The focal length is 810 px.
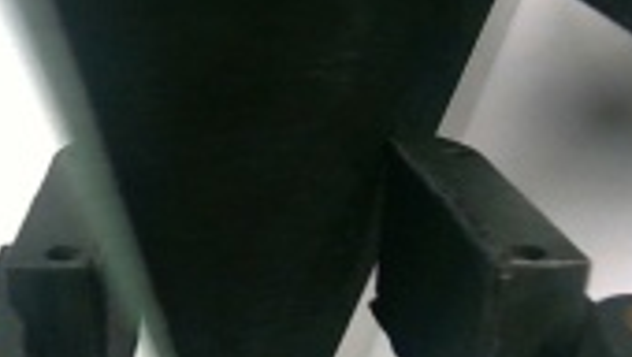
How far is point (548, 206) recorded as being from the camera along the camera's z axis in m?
0.163

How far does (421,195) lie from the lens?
95mm

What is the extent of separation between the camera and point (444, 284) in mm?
89

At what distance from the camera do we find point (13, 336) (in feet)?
0.227

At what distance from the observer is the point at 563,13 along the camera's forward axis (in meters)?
0.197

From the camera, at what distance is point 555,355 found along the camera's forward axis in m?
0.082

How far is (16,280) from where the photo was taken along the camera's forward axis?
0.076 metres

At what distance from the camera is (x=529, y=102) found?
0.592 ft

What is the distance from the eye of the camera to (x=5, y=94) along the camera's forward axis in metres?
0.187
